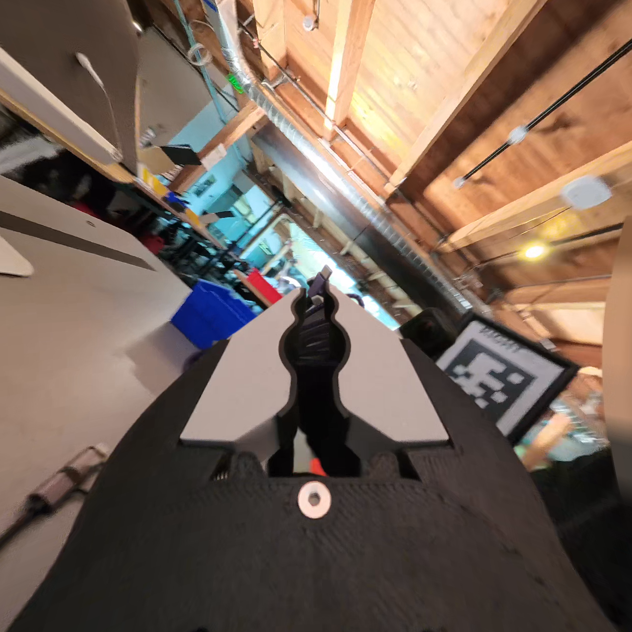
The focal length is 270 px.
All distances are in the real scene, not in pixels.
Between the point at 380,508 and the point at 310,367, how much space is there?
5.17 inches

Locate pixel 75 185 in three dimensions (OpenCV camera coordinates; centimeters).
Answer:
(-199.7, -108.3, 220.5)

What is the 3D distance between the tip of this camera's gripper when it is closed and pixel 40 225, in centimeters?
55.1

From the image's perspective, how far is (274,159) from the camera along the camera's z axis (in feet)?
14.55

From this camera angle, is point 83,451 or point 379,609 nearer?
point 379,609

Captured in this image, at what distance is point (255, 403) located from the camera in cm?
7.2

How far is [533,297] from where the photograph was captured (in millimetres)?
3560

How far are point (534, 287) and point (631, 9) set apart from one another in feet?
9.35

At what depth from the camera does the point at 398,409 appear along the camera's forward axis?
0.230 ft

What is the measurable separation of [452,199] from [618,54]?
204.3 cm

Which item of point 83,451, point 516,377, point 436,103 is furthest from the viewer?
point 436,103

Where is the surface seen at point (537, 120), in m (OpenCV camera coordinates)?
(1.841, -1.622, 2.205)

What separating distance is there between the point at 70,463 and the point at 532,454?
202.58 inches

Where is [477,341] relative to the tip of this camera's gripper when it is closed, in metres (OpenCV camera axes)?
(0.403, 0.080, 0.510)

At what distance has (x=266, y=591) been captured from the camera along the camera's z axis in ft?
0.13

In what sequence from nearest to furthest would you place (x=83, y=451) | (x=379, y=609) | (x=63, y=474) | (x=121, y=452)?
(x=379, y=609) < (x=121, y=452) < (x=63, y=474) < (x=83, y=451)

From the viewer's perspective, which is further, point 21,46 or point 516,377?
point 516,377

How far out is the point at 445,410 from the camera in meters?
0.07

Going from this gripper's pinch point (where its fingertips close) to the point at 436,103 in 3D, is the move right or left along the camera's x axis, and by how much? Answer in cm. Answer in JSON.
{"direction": "right", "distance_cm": 127.5}

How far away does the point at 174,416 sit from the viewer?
0.07 meters

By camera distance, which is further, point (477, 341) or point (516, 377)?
point (477, 341)

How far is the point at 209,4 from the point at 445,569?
4718 millimetres

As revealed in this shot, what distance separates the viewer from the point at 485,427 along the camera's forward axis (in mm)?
66

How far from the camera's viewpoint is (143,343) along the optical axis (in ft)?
1.28

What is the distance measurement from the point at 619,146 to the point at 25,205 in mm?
3386

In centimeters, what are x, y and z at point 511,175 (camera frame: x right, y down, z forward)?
(205.2, -147.7, 279.0)

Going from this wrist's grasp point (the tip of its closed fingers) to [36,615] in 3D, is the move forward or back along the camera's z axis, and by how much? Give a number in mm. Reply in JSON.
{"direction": "back", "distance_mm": 112}
